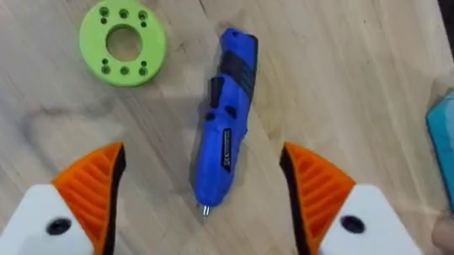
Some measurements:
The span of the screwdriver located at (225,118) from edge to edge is 5 cm.
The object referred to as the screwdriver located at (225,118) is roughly 23 cm long.
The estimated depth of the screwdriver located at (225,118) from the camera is 34 cm.
